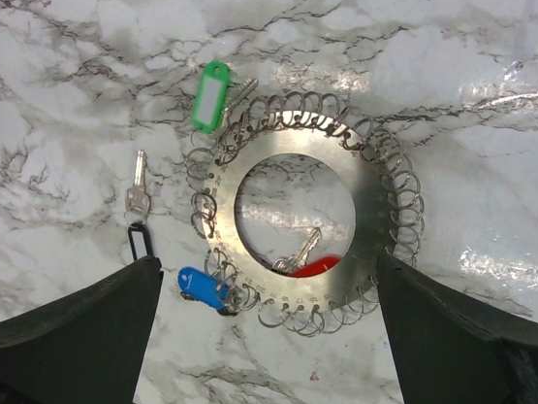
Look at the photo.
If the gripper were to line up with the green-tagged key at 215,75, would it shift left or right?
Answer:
Left
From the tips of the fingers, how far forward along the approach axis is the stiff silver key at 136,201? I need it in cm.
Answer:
12.6 cm
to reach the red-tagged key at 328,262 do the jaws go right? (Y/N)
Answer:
Y
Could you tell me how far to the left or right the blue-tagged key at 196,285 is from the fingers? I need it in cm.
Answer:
6.2 cm to the left
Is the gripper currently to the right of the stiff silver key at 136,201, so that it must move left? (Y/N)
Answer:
Y
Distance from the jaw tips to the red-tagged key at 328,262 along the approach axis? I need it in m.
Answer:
0.061 m
